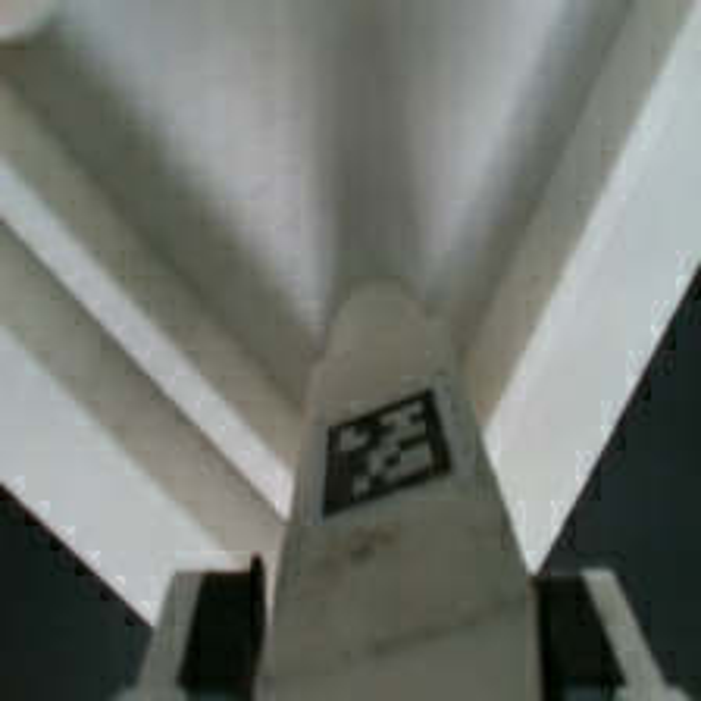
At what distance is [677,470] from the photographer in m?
0.16

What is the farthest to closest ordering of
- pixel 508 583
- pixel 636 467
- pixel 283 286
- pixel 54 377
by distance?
pixel 636 467 > pixel 283 286 > pixel 54 377 > pixel 508 583

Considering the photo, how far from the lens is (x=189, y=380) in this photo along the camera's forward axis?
0.11 meters

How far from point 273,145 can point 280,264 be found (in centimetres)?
1.7

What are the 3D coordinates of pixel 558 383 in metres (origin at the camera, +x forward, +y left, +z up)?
(0.121, -0.049, -0.005)

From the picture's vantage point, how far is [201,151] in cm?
12.6

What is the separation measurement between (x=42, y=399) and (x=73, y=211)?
25 millimetres

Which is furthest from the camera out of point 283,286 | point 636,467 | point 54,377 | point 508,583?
point 636,467

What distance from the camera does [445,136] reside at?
133 millimetres

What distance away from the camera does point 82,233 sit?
0.11 meters

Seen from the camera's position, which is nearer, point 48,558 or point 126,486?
point 126,486

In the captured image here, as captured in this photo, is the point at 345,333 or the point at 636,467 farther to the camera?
the point at 636,467

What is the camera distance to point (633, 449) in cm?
15.8

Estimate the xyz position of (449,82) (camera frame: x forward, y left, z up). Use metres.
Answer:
(0.131, -0.025, 0.039)

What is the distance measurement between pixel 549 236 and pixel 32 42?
129 mm

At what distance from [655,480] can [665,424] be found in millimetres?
11

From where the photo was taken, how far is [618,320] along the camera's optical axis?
0.391ft

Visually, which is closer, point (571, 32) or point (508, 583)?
point (508, 583)

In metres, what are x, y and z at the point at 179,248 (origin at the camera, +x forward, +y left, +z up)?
(0.128, 0.045, 0.014)

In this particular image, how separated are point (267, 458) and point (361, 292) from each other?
0.120ft

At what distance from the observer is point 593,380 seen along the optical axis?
121mm

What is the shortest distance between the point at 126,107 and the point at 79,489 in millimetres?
53

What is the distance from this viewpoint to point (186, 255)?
0.13 meters
